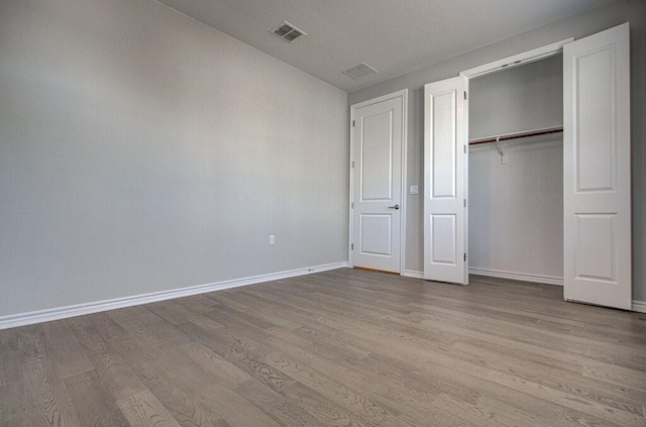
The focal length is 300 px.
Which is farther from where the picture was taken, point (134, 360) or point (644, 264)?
point (644, 264)

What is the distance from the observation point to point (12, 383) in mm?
1403

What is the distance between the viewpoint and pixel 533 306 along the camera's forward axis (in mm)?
2682

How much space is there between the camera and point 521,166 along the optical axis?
3.94m

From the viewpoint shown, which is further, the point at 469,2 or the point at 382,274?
the point at 382,274

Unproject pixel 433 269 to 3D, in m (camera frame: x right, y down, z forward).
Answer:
(1.38, 0.69, 3.79)

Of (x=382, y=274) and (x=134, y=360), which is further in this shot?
(x=382, y=274)

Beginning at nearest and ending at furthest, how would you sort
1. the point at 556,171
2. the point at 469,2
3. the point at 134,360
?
1. the point at 134,360
2. the point at 469,2
3. the point at 556,171

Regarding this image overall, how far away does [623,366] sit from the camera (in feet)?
5.16

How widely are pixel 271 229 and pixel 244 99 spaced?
1553 millimetres

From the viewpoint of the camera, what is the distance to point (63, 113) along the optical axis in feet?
7.57

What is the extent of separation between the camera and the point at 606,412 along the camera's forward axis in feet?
3.95

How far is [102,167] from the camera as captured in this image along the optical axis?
2479 mm

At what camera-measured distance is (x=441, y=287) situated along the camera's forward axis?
137 inches

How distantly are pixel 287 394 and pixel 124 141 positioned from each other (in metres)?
2.44

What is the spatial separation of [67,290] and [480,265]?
459 cm

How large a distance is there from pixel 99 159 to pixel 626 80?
444cm

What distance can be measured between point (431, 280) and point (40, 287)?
3792 mm

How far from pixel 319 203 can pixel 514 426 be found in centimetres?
351

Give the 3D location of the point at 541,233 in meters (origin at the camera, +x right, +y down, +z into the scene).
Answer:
(2.72, 0.25, 3.77)

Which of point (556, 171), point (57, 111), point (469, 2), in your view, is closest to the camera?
point (57, 111)

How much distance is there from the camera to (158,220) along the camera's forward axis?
9.16 feet

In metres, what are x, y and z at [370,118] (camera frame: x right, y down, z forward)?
(0.73, -1.44, 4.59)
